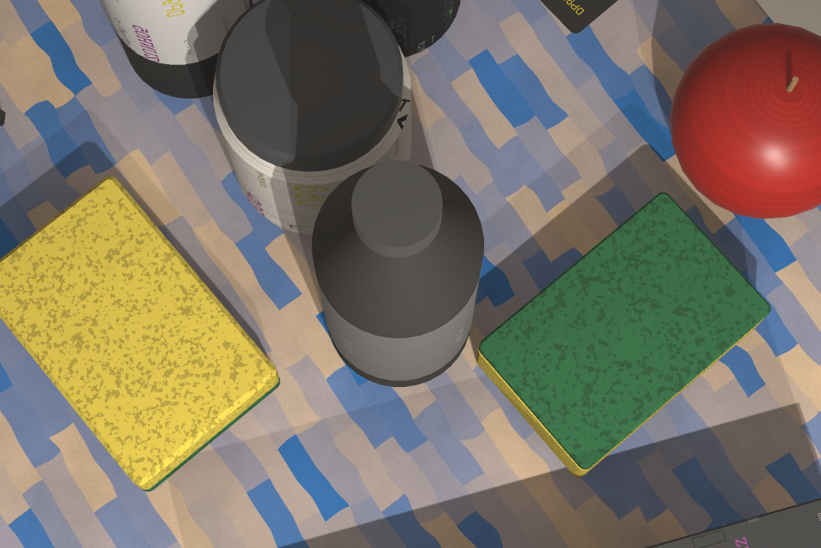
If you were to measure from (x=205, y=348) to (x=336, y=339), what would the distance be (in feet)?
0.182

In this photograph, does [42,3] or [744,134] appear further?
[42,3]

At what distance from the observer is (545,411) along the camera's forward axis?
2.094ft

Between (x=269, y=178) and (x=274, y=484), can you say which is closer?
(x=269, y=178)

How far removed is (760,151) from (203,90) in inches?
9.52

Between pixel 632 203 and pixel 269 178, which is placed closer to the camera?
pixel 269 178

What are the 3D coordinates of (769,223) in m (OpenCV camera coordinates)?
(0.156, -0.022, 0.691)

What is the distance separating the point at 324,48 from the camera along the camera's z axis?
0.606m

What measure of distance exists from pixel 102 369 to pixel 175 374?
0.030 meters

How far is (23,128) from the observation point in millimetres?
701

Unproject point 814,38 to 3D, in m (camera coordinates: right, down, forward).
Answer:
(0.164, -0.095, 0.643)

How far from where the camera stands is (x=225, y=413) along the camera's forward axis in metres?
0.646

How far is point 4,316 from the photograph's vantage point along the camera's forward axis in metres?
0.655

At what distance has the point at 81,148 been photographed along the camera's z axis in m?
0.699

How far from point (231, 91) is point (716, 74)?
0.195m

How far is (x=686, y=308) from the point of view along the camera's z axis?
64.9 cm

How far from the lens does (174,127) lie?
2.302 feet
